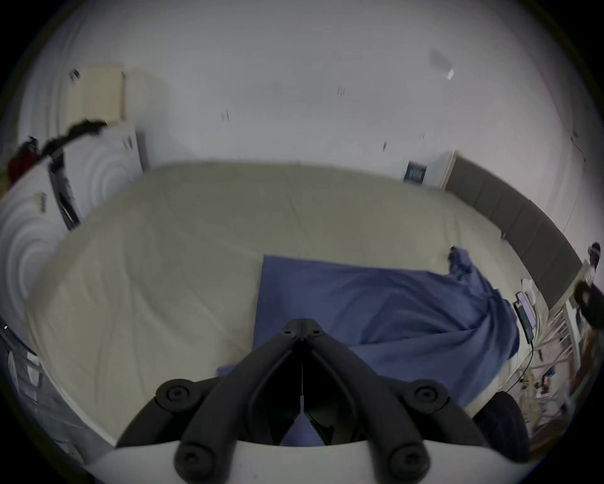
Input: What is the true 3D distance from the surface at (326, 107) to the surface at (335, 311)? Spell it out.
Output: One hundred three centimetres.
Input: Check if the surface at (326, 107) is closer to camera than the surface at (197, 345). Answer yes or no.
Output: No.
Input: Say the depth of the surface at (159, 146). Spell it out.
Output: Eighty-three centimetres.
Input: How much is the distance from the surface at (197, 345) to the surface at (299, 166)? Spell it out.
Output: Ninety-two centimetres.
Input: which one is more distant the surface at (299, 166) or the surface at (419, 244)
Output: The surface at (299, 166).
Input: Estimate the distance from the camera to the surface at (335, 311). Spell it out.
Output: Twenty-seven centimetres.
